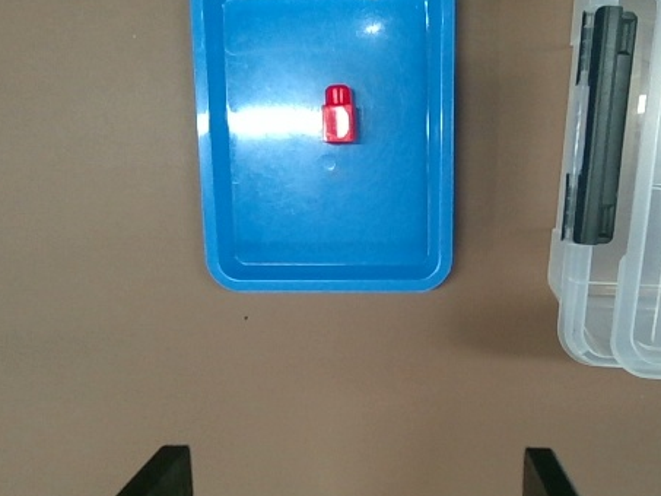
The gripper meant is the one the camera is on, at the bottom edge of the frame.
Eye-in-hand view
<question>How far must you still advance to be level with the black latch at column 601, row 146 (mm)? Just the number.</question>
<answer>284</answer>
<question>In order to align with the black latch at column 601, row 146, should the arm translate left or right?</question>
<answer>right</answer>
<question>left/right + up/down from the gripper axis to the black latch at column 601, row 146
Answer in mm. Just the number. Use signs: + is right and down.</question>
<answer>(171, -131)</answer>
